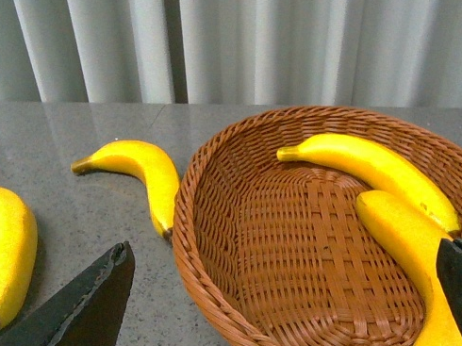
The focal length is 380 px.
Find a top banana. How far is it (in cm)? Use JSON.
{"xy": [359, 156], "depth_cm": 38.6}
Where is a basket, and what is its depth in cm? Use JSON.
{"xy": [282, 269], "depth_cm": 29.5}
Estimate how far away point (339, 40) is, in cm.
60.0
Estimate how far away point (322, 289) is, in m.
0.28
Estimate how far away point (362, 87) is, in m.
0.67
